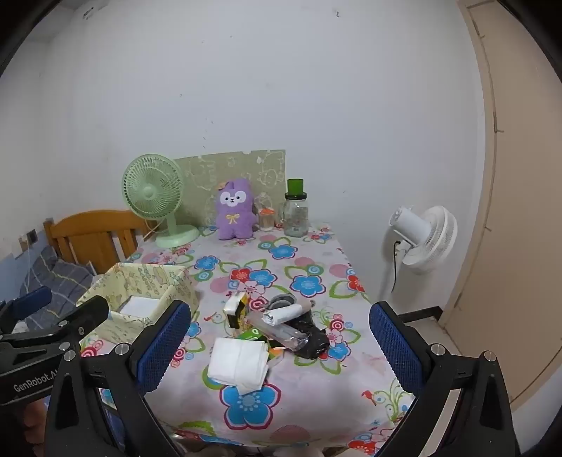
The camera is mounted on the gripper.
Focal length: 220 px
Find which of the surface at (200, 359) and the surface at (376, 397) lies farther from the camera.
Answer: the surface at (200, 359)
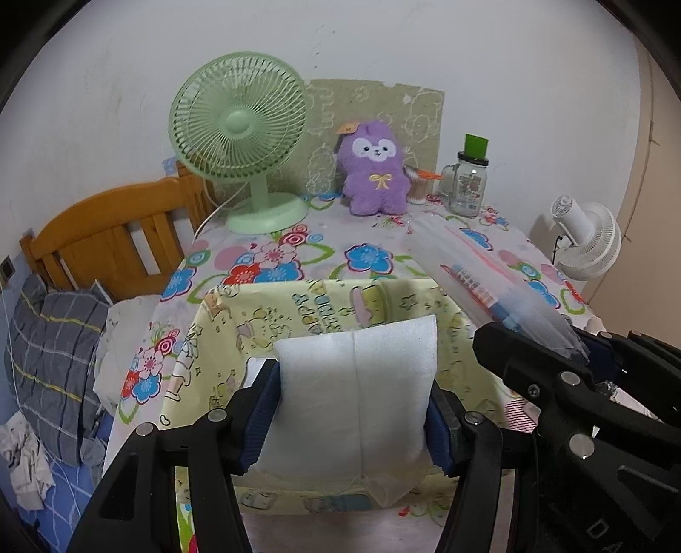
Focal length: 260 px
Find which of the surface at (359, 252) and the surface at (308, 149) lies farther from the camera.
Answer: the surface at (308, 149)
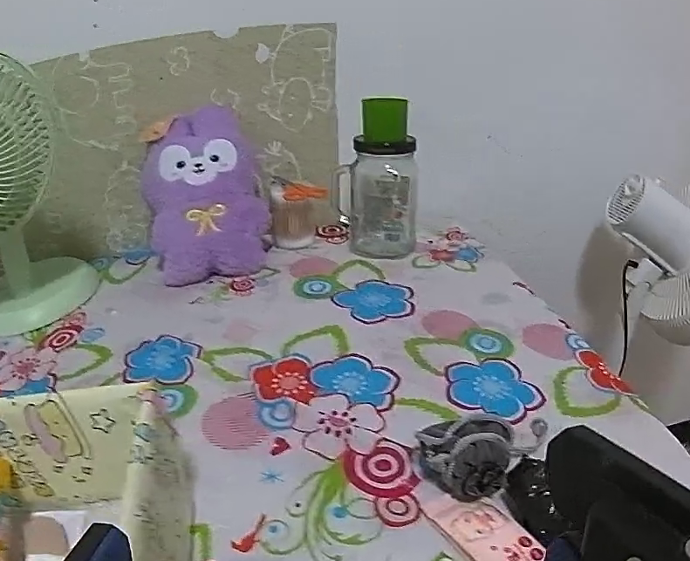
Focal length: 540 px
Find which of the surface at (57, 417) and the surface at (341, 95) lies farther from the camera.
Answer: the surface at (341, 95)
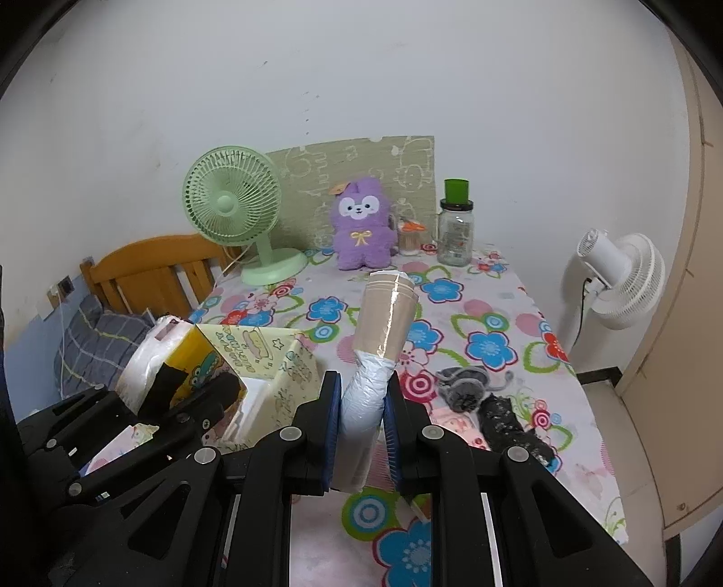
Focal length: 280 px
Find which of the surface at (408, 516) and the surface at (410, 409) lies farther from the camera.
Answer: the surface at (408, 516)
